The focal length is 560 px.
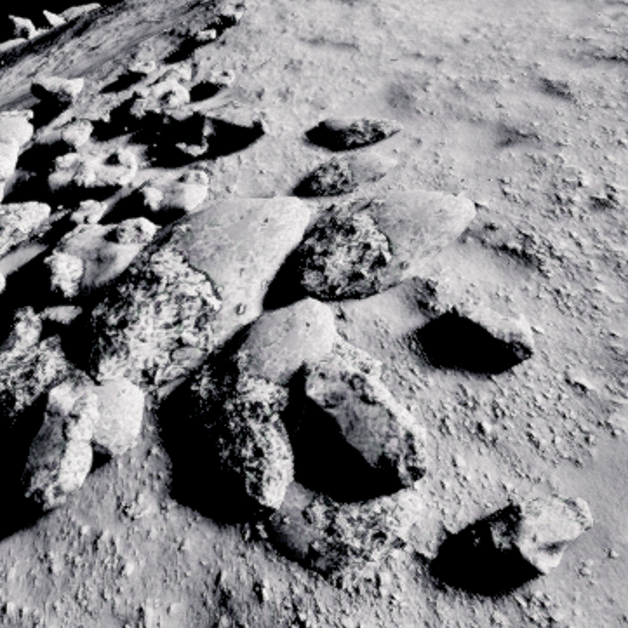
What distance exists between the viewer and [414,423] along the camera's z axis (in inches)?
169

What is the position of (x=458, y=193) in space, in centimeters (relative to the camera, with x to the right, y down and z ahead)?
(159, -137, 641)

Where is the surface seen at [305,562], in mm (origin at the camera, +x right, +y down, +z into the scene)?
(-83, 1681, 3906)

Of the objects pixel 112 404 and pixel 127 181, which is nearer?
pixel 112 404

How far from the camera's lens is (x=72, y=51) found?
25857 mm

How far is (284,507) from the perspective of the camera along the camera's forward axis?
4136 mm

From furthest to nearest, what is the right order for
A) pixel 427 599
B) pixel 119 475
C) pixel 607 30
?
pixel 607 30 > pixel 119 475 > pixel 427 599

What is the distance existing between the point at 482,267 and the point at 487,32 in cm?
554

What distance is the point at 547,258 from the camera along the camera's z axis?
5.56m

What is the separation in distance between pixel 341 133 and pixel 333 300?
3.01 meters

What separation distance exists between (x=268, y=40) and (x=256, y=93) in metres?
2.28

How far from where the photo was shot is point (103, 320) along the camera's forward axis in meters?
5.30

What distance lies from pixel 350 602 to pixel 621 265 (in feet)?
12.4

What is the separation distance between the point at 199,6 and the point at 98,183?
51.9 feet

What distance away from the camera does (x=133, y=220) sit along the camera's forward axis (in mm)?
6369

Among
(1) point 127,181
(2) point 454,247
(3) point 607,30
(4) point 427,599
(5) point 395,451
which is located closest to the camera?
(4) point 427,599

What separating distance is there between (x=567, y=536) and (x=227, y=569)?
222cm

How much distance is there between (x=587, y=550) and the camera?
12.4 ft

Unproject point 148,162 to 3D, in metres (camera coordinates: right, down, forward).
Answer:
(-2.48, -2.26, 7.95)

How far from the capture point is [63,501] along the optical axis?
4457 mm

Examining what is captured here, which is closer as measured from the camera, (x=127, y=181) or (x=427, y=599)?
(x=427, y=599)

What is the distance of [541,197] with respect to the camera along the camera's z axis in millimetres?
6162

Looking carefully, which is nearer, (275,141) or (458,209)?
(458,209)
